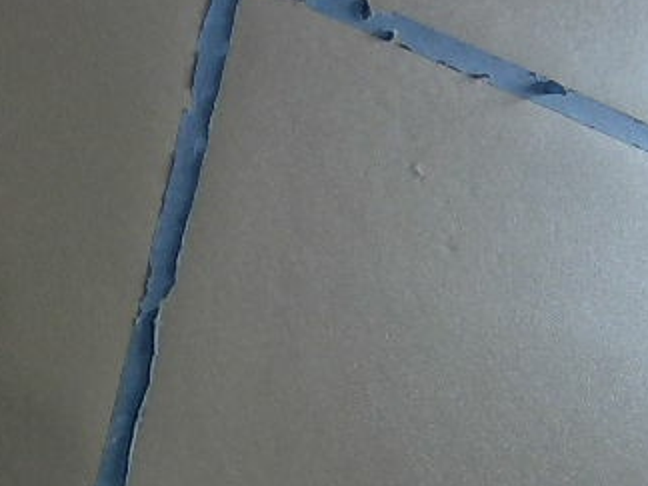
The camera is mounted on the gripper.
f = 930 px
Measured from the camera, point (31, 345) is 23.9 cm away.
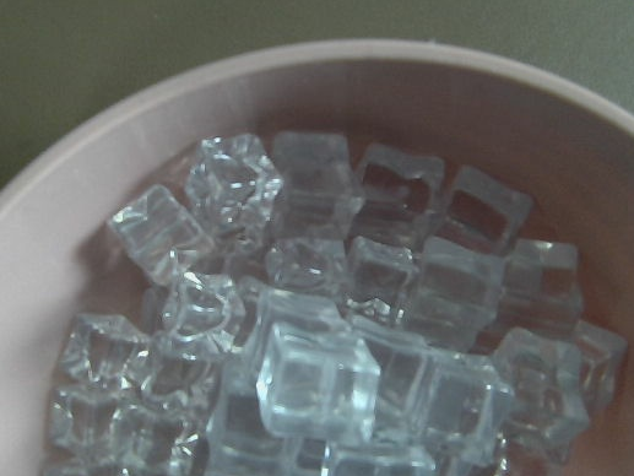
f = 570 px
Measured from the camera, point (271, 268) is 15.6 cm away.
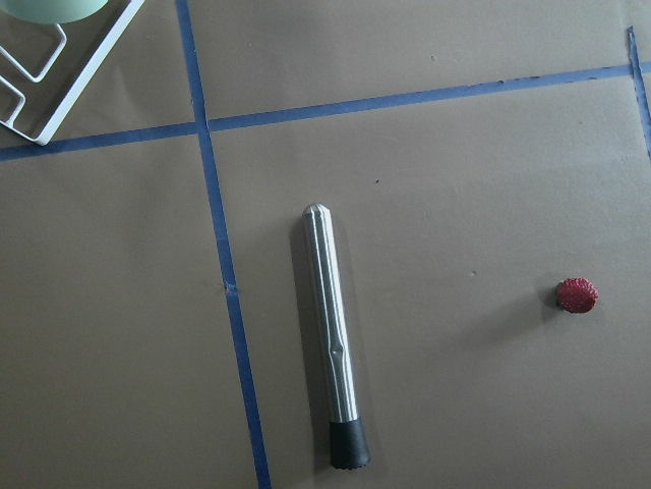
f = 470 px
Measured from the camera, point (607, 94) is 43.5 cm away.
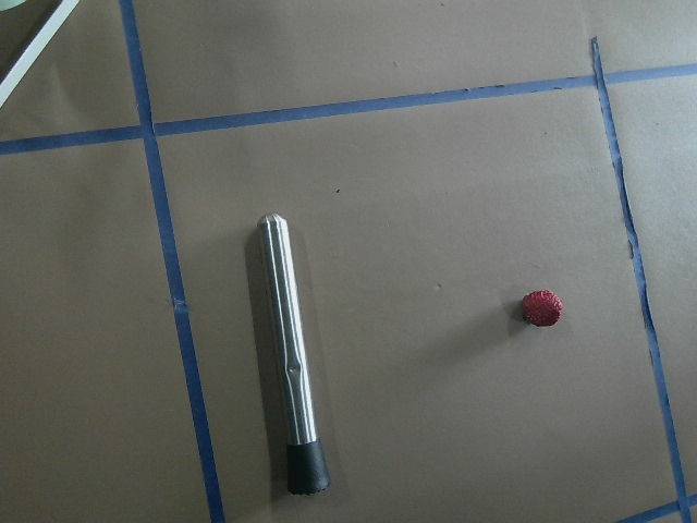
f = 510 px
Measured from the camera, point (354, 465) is 39.8 cm away.
